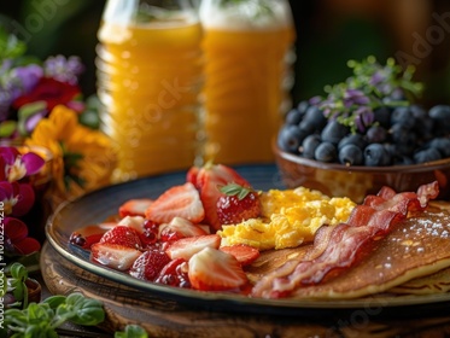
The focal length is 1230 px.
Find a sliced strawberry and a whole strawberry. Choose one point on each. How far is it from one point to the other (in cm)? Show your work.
Sliced strawberry: pixel (212, 190), depth: about 68.6 cm
Whole strawberry: pixel (238, 204), depth: about 66.4 cm
Gap across the image: about 1.7 cm
Depth gap = 68.6 - 66.4 = 2.2 cm
Total distance = sqrt(gap across the image^2 + depth gap^2) = sqrt(1.7^2 + 2.2^2) = 2.8 cm
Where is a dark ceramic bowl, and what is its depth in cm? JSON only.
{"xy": [369, 174], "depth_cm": 69.8}
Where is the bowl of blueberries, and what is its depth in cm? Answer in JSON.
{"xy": [372, 137], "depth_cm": 70.7}
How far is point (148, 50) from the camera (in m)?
0.830
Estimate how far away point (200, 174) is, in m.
0.700
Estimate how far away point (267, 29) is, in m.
0.881
